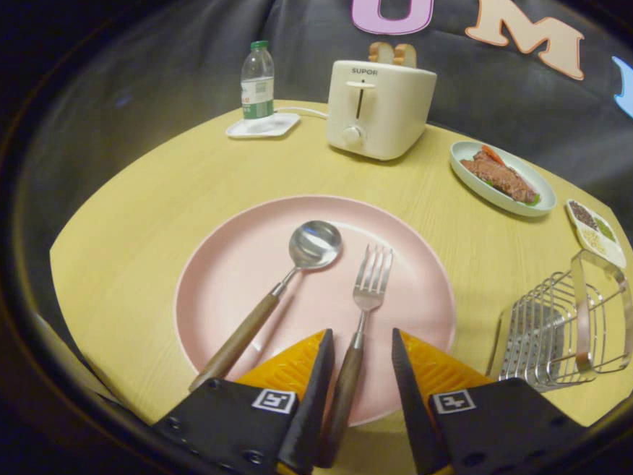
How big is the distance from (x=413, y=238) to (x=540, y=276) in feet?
0.58

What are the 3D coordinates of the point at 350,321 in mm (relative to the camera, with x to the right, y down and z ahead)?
(23, 72, 166)

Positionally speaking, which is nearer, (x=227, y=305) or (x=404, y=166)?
(x=227, y=305)

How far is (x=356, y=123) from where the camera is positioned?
11.35 inches

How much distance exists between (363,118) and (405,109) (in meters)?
0.06

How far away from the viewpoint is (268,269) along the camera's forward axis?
0.656 ft

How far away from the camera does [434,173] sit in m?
0.31

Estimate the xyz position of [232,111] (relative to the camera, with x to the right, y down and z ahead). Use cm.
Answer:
(-26.8, -40.5, 56.2)

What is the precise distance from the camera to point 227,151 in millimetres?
378

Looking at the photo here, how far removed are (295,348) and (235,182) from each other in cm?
26.5

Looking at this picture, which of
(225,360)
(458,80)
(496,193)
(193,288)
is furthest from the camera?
(458,80)

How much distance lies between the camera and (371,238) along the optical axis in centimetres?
21.4

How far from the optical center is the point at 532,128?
1.181 feet

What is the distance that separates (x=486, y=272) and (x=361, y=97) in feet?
0.94

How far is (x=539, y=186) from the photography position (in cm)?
27.3

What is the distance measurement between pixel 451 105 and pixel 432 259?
604mm

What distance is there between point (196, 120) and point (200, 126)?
275 millimetres

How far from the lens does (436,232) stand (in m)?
0.23

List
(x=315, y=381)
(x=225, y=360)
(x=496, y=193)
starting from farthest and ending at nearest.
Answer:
(x=496, y=193) → (x=225, y=360) → (x=315, y=381)

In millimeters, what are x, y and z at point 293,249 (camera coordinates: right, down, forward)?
(-21, 11, 204)

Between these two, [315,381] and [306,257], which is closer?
[315,381]

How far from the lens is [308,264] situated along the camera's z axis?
19.7 centimetres

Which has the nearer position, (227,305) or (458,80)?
(227,305)
